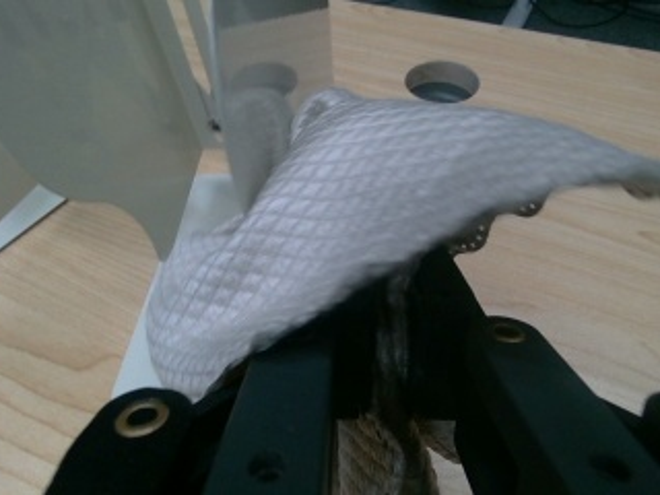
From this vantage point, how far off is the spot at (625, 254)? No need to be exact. The spot at (625, 254) appears at a camera distance of 21 centimeters.
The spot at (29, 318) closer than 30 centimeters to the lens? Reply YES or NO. YES
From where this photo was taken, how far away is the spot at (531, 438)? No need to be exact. The camera sees the spot at (531, 438) at a depth of 5 centimeters.
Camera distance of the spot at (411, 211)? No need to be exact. In camera coordinates, the spot at (411, 211) has a depth of 8 centimeters.
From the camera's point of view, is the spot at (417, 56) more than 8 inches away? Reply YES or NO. YES
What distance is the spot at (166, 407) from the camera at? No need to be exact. The range from the camera to the spot at (166, 407) is 6 centimeters.
